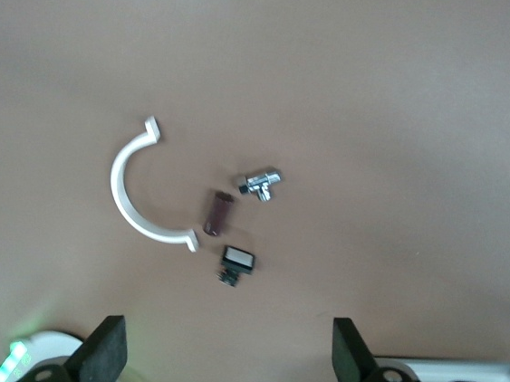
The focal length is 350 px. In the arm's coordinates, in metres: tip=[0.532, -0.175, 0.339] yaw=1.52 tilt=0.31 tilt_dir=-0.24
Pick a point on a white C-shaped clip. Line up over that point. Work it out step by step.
White C-shaped clip: at (118, 182)
Where the gripper would land: (257, 153)
Error right in the picture ≈ -0.197 m
Error up in the picture ≈ -0.036 m
Picture right, in the arm's axes = (cos(yaw), sin(yaw)) = (cos(1.52), sin(1.52)) = (0.051, 0.999)
Picture up, in the arm's axes = (-sin(yaw), cos(yaw)) = (-0.999, 0.051)
Move = error right * picture right + error up * picture up = -0.197 * (0.051, 0.999) + (-0.036) * (-0.999, 0.051) = (0.026, -0.199) m
Goal = tip + move = (0.532, -0.175) + (0.026, -0.199) = (0.558, -0.374) m
Length of the move = sqrt(0.026^2 + (-0.199)^2) = 0.201 m
Already lined up (within 0.02 m)? 0.201 >= 0.02, so no
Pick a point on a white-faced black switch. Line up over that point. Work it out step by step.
White-faced black switch: at (237, 261)
Where the gripper would land: (257, 153)
Error right in the picture ≈ -0.030 m
Error up in the picture ≈ -0.159 m
Picture right, in the arm's axes = (cos(yaw), sin(yaw)) = (cos(1.52), sin(1.52)) = (0.051, 0.999)
Picture up, in the arm's axes = (-sin(yaw), cos(yaw)) = (-0.999, 0.051)
Move = error right * picture right + error up * picture up = -0.030 * (0.051, 0.999) + (-0.159) * (-0.999, 0.051) = (0.157, -0.038) m
Goal = tip + move = (0.532, -0.175) + (0.157, -0.038) = (0.689, -0.213) m
Length of the move = sqrt(0.157^2 + (-0.038)^2) = 0.162 m
Already lined up (within 0.02 m)? 0.162 >= 0.02, so no
